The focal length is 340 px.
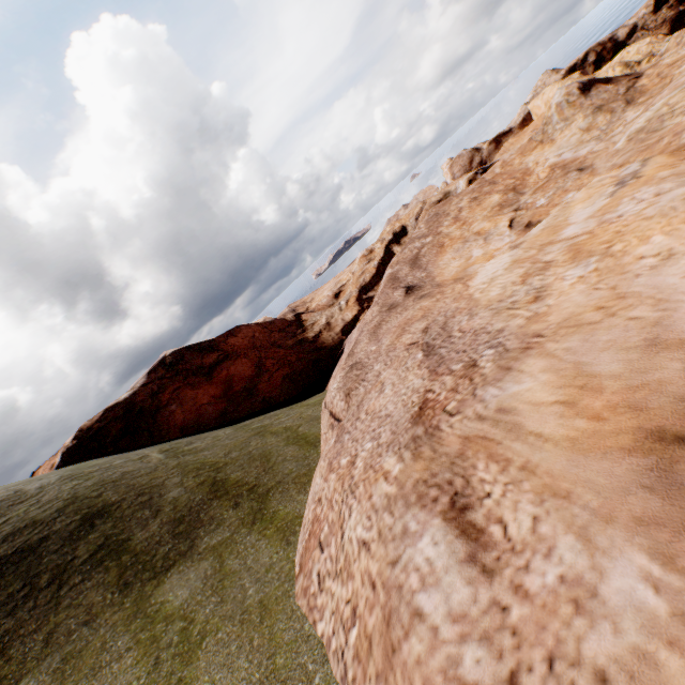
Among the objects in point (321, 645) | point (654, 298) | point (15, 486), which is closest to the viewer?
point (321, 645)

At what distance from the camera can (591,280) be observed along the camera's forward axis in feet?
25.0

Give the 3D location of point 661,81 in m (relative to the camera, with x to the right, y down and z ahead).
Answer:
(17.59, -14.35, 18.86)

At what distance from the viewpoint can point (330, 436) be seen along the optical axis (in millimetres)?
11500

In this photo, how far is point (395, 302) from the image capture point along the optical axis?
18.4 metres

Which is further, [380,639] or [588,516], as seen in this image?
[380,639]

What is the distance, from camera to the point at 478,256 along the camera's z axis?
1672cm

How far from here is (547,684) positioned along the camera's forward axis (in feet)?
9.23

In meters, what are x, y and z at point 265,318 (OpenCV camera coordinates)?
(-7.94, -2.50, 35.53)

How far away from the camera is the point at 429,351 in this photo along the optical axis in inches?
386

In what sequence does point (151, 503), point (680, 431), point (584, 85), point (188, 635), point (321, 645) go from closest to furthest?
point (680, 431) → point (321, 645) → point (188, 635) → point (151, 503) → point (584, 85)

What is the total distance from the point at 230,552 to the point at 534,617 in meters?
7.94

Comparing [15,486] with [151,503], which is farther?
[15,486]

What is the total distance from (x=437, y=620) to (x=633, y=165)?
42.0 ft

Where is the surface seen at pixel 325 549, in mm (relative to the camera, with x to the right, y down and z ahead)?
(-319, 3987, 6594)

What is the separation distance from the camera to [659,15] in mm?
47219

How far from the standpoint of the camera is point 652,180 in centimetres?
892

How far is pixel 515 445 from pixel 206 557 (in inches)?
334

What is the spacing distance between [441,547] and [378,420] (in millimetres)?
4257

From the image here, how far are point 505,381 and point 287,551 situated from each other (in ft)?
20.8

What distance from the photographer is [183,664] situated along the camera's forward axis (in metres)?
6.39

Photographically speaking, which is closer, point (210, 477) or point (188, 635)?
point (188, 635)

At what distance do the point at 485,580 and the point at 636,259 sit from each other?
7.12 m
